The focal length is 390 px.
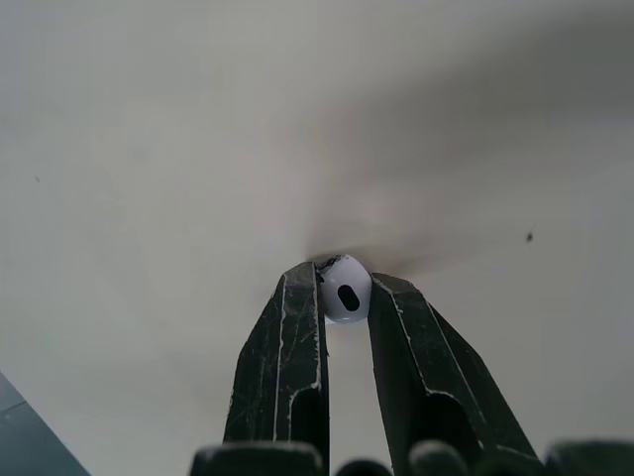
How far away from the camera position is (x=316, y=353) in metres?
0.064

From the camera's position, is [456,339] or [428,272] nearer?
[456,339]

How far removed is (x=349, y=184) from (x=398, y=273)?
0.029 meters

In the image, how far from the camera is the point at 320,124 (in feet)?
0.307

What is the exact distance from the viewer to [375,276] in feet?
0.306

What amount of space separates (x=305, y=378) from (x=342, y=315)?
3.5 cm

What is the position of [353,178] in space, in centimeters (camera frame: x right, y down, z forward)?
(0.9, -1.5, 9.9)

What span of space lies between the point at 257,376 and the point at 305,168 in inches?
2.17

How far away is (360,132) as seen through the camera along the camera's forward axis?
3.68 inches

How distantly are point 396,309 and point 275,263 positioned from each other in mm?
46

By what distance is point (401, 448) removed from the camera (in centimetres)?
6.7

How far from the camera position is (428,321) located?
0.073m

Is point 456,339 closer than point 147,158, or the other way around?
point 456,339

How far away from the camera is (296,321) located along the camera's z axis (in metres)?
0.071

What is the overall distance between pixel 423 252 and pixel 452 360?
0.044 meters

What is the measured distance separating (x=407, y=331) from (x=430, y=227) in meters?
0.041

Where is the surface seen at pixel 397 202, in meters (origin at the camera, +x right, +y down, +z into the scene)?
(0.020, -0.009, 0.101)

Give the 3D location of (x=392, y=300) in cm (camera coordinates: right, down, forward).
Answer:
(1.5, 1.3, 7.8)

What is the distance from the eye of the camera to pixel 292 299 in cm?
7.8

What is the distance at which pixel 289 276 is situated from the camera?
0.286 feet
